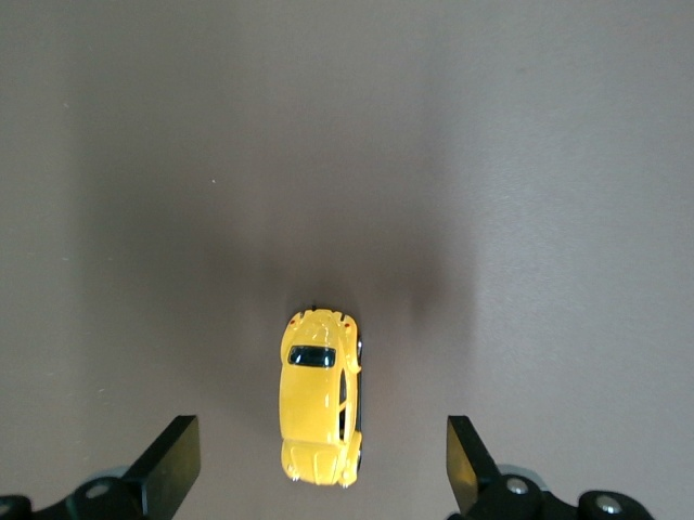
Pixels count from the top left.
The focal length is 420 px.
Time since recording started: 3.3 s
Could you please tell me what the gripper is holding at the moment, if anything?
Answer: Nothing, it is empty.
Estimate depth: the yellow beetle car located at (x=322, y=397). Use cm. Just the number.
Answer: 20.8
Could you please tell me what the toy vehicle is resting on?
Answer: A plain grey surface.
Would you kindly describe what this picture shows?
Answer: A yellow toy car sits on a plain grey surface, with the two dark fingers of an open gripper at the lower left and lower right.
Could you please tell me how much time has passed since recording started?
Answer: 3.3 seconds have passed since recording started.
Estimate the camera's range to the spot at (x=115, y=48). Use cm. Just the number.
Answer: 24.4
